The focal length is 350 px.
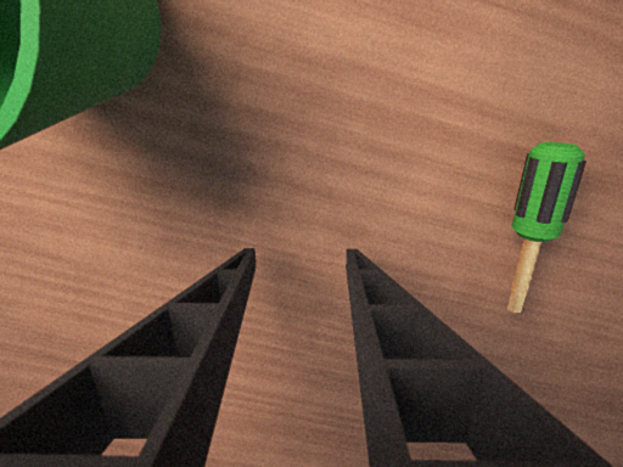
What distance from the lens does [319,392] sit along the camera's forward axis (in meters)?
0.211

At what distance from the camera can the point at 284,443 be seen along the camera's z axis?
23.0cm

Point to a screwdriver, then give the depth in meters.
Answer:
(543, 206), 0.142 meters

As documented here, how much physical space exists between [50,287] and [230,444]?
14.5 cm

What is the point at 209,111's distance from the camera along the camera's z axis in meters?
0.146

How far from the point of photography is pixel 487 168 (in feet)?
0.509

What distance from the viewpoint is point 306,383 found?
20.8 centimetres

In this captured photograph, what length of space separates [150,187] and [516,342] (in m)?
0.205

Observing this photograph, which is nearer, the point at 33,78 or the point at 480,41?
the point at 33,78

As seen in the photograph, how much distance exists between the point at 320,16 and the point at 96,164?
11.3 cm

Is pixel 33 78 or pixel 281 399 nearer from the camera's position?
pixel 33 78

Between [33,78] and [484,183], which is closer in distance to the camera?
[33,78]

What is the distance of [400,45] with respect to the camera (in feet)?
0.446

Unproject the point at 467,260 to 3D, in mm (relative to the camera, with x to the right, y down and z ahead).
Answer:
(77, 13, 174)

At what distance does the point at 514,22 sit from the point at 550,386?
0.195 m

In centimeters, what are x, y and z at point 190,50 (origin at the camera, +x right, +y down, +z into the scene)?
(-4.7, -7.1, 13.7)

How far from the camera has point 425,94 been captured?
0.143m

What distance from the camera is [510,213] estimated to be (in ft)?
0.537
